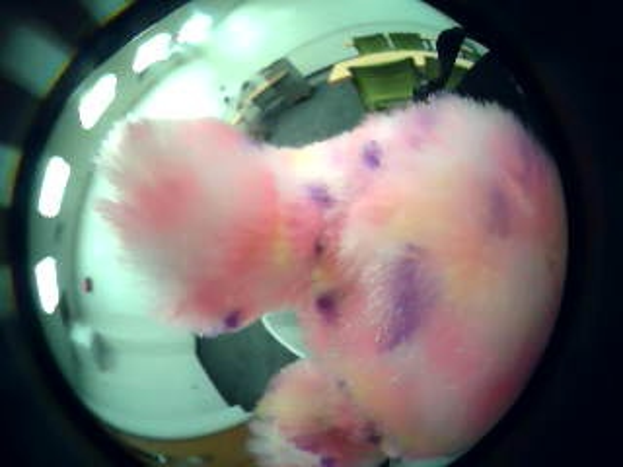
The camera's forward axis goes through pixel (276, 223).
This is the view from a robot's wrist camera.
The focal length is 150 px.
(1) Does pixel x=283, y=322 sit beyond the 80 centimetres mark from the camera?
Solution: No.
